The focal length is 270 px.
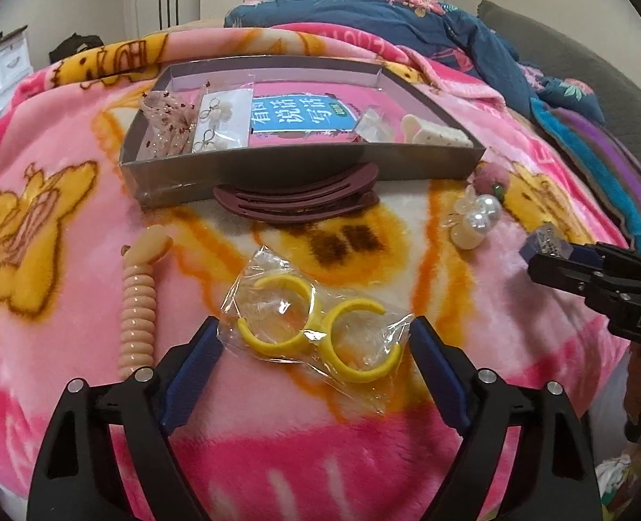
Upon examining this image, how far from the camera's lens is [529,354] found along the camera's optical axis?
5.03 inches

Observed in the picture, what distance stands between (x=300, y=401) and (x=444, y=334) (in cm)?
8.2

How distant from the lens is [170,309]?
0.114 meters

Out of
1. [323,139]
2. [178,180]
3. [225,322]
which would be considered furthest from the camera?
[323,139]

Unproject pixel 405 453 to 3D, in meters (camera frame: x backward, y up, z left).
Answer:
(-0.095, -0.089, -0.039)

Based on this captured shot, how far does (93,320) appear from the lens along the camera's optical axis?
3.93 inches

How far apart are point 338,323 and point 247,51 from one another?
0.444 m

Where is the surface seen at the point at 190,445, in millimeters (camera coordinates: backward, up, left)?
(-82, -78, 53)

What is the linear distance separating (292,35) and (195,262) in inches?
17.09

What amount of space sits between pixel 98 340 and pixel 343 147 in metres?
0.180

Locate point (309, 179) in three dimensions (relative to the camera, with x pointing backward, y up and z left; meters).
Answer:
(-0.169, 0.052, 0.007)

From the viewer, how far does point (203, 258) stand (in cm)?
13.4

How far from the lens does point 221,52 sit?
31.1 cm

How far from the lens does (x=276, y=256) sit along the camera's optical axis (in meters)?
0.140

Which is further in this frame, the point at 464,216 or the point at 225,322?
the point at 464,216

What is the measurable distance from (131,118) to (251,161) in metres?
0.203

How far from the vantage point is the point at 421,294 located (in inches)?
5.59

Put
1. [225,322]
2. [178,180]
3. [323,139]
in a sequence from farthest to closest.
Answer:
[323,139] → [178,180] → [225,322]

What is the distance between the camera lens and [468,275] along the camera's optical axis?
15.6 centimetres

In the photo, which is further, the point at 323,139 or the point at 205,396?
the point at 323,139

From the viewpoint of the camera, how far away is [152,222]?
144 millimetres

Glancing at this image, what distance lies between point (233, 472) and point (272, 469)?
0.054ft
